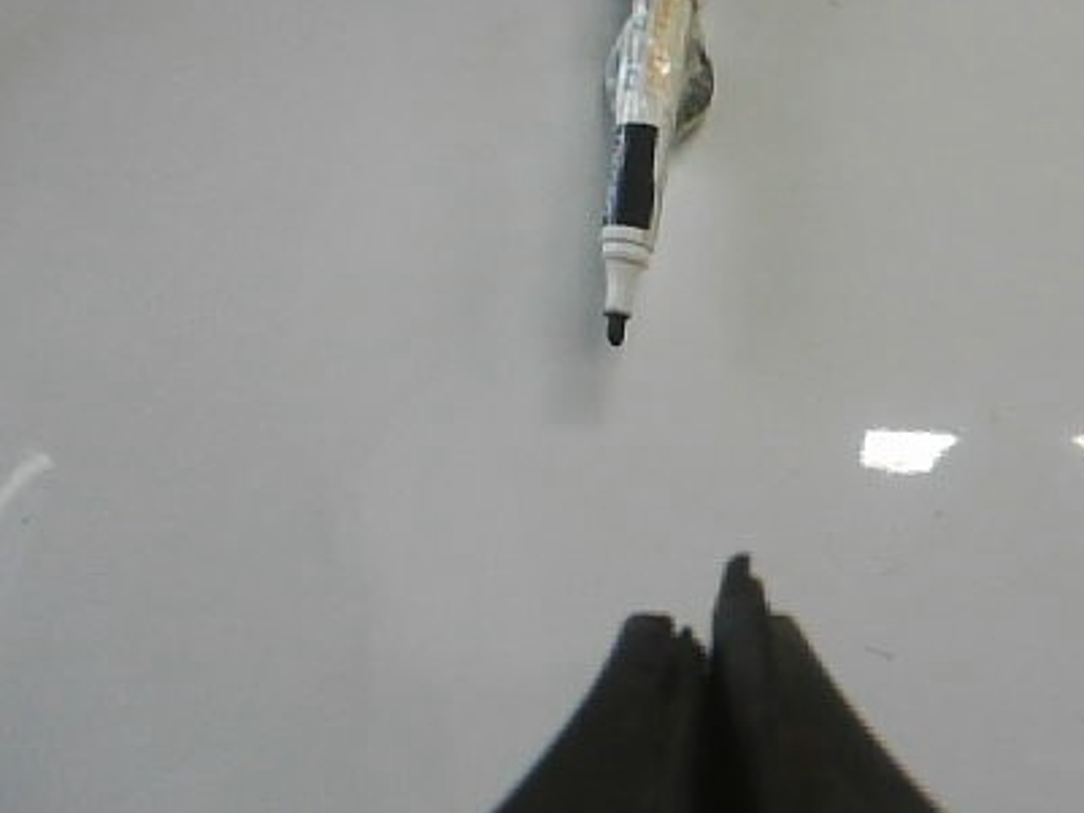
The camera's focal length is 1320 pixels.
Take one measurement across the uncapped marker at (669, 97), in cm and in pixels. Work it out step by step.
Real size ≈ 3.1 cm
Edges: (606, 94), (711, 99)
Size in the image = √((711 - 606)² + (99 - 94)²) = 105 px
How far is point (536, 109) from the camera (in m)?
0.378
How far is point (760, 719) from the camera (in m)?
0.101
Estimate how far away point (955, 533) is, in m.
0.361
